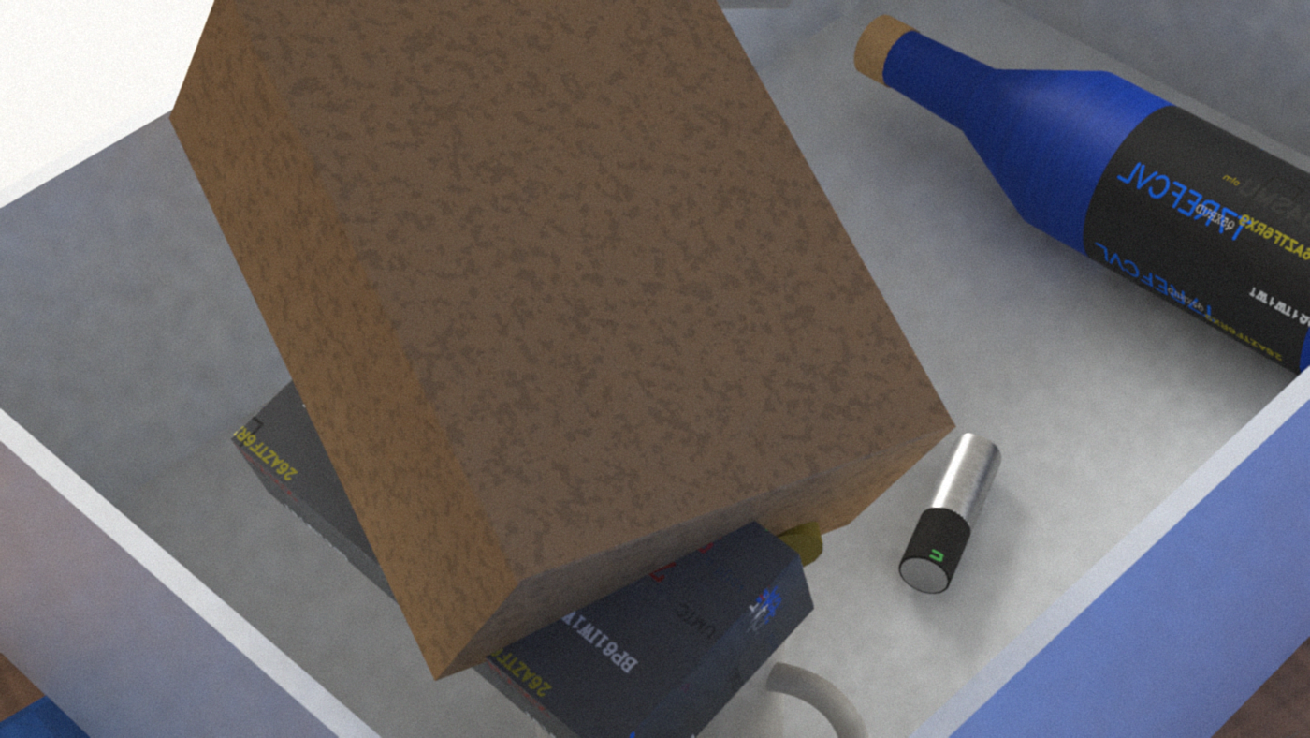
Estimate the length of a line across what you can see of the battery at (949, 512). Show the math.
Physical span ≈ 2.0 cm
Opposite edges: (926, 503), (974, 523)
Apparent span = √((974 − 926)² + (523 − 503)²) = 52 px
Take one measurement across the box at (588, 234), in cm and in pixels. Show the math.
Physical span ≈ 18.0 cm
Opposite edges: (291, 375), (793, 138)
Apparent span = √((793 − 291)² + (375 − 138)²) = 555 px
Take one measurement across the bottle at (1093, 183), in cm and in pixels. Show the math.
Physical span ≈ 7.4 cm
Opposite edges: (1061, 242), (1146, 91)
Apparent span = √((1146 − 1061)² + (242 − 91)²) = 173 px
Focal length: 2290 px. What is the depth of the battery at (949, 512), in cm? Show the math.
Depth = focal length × physical span / apparent span = 2290 × 2.0 / 52 = 88.1 cm
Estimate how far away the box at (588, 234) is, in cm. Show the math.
Depth = focal length × physical span / apparent span = 2290 × 18.0 / 555 = 74.3 cm
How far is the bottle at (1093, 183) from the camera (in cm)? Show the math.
Depth = focal length × physical span / apparent span = 2290 × 7.4 / 173 = 98.0 cm
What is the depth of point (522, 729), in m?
0.855
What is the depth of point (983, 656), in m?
0.873
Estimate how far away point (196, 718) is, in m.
0.745
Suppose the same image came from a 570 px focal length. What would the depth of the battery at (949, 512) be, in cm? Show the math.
Depth = focal length × physical span / apparent span = 570 × 2.0 / 52 = 21.9 cm
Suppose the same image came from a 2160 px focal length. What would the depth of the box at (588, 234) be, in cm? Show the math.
Depth = focal length × physical span / apparent span = 2160 × 18.0 / 555 = 70.1 cm
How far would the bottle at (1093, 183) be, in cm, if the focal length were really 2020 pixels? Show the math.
Depth = focal length × physical span / apparent span = 2020 × 7.4 / 173 = 86.4 cm
